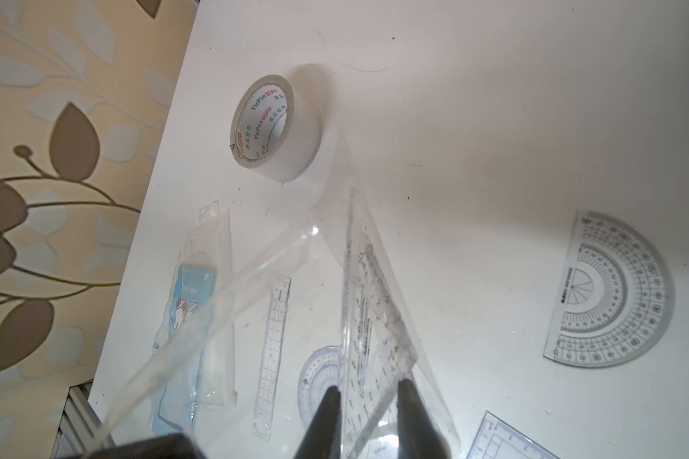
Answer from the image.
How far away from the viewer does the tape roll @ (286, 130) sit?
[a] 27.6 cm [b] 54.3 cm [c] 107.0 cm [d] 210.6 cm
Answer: a
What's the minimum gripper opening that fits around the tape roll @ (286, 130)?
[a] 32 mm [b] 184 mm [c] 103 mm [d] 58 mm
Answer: c
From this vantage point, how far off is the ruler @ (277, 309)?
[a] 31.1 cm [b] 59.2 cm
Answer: a
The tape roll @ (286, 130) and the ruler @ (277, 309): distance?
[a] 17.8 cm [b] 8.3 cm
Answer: a
